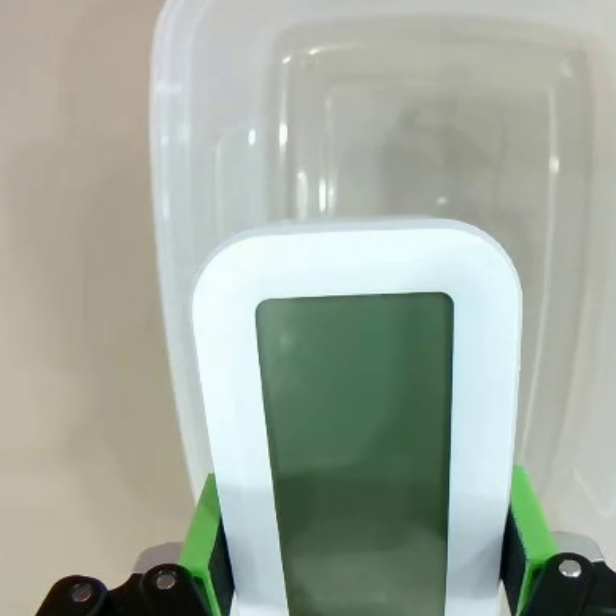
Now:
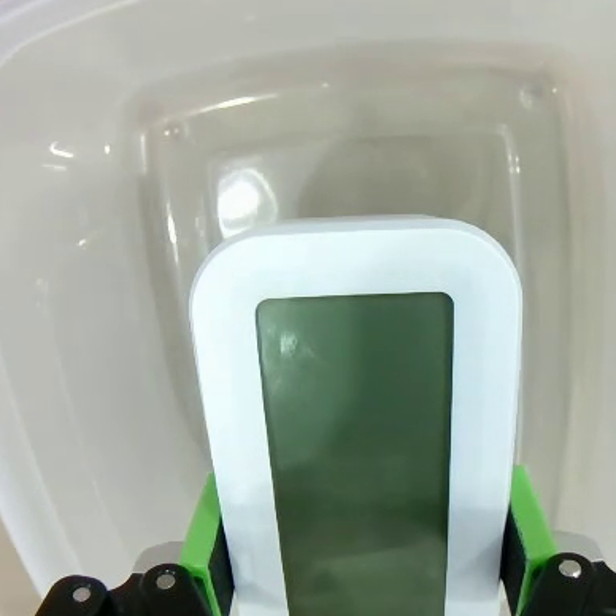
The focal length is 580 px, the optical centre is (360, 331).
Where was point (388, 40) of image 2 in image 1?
[471, 15]
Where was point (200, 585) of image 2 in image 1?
on the gripper
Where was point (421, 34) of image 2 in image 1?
[495, 13]
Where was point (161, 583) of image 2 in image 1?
on the gripper
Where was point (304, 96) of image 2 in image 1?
[407, 47]
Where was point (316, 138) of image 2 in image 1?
[413, 79]
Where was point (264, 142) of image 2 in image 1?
[374, 76]
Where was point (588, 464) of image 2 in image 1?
[594, 358]
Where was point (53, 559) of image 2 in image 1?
[189, 345]
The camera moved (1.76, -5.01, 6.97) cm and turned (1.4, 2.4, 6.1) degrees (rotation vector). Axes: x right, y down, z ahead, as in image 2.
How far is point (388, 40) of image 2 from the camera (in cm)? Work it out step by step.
Same point in image 1: (471, 15)
Lens distortion: too large to triangulate
Depth ≈ 18.6 cm
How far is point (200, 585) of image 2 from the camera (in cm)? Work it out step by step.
Same point in image 1: it moves with the camera, so can't triangulate
Depth ≈ 10.3 cm
